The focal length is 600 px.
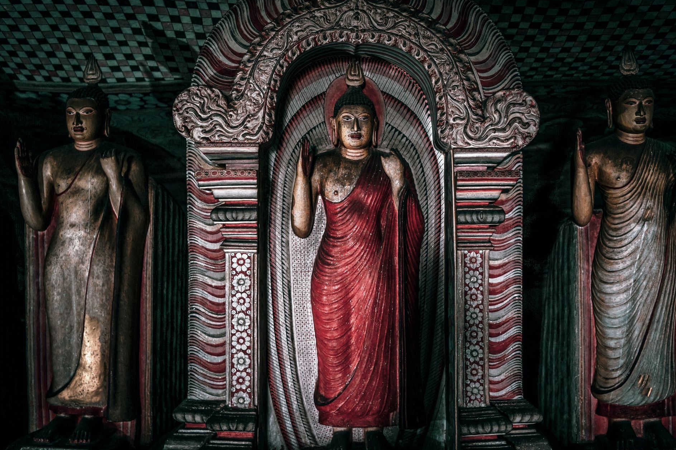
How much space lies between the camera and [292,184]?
4219 mm

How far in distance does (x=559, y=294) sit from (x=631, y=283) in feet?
1.56

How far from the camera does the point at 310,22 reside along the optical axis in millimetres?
3806

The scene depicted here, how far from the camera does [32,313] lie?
4.19m

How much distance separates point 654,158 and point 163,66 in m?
3.91

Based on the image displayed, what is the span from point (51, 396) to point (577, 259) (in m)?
3.62

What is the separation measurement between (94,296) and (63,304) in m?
0.23

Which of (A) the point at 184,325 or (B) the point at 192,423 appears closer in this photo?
(B) the point at 192,423

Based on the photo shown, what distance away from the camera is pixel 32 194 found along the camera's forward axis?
4032 millimetres

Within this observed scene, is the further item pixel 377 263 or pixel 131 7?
pixel 131 7

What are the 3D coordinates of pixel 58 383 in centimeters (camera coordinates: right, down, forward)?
(-185, 105, 396)

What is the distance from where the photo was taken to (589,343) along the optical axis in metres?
4.01

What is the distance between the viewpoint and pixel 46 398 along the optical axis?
3967mm

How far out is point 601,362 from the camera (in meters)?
3.93

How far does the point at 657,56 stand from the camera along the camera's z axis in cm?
506

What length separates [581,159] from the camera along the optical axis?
3885 millimetres

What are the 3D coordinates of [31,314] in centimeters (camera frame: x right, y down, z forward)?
(-214, 63, 419)

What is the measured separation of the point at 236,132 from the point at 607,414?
303cm

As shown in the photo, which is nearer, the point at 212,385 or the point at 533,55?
the point at 212,385

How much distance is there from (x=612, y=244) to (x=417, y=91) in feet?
5.40

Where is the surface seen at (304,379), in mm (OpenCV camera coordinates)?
(-229, 1056, 4097)
